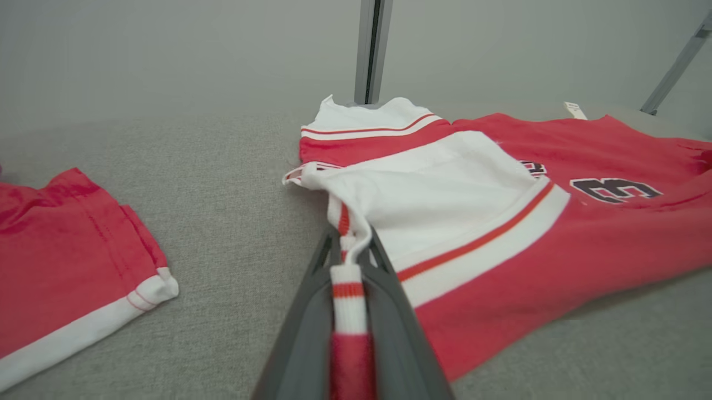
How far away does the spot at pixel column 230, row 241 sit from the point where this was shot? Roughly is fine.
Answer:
17 centimetres
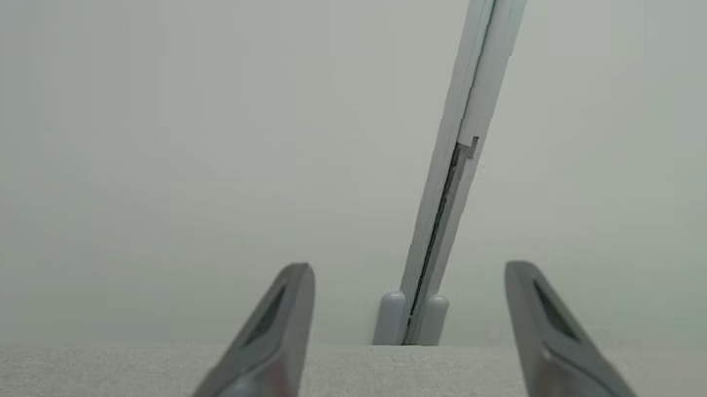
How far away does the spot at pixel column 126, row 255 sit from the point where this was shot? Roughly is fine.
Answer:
66 centimetres
